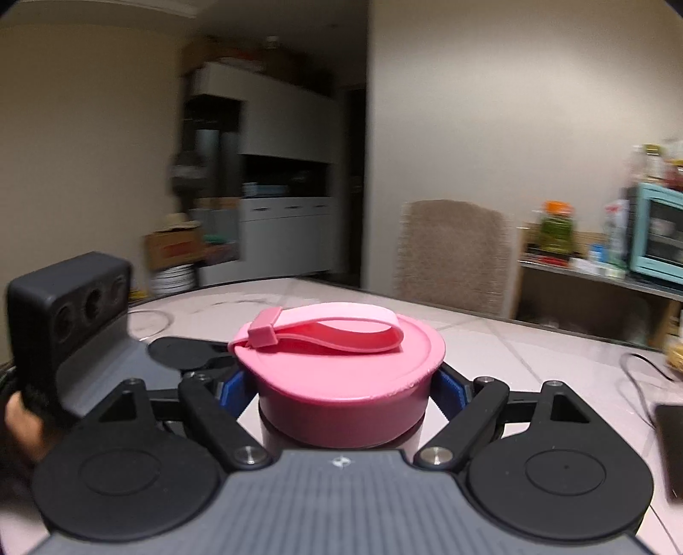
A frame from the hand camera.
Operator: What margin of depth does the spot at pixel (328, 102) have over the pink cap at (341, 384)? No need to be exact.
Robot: 2.64 m farther.
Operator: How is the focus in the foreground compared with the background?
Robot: Sharp foreground, blurry background
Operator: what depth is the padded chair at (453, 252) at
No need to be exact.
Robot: Depth: 1.14 m.
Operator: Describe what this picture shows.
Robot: A black and grey gripper holds a pink-lidded container over a pale table, with a chair, shelves and cabinets in the room behind.
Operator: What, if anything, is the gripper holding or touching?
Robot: The gripper's jaws are closed around a container with a pink lid.
